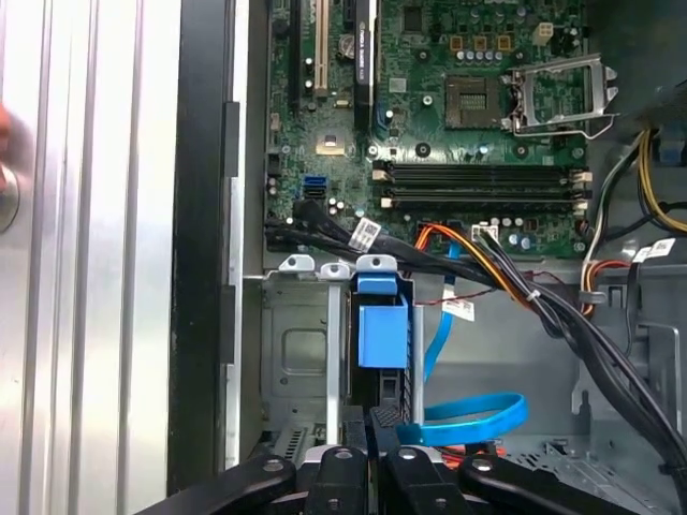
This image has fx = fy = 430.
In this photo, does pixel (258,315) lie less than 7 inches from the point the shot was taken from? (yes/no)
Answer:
No
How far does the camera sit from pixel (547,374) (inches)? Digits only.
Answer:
13
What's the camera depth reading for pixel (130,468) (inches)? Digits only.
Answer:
13
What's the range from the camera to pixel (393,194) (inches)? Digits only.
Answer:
12
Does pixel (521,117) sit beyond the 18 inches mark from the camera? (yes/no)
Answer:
No
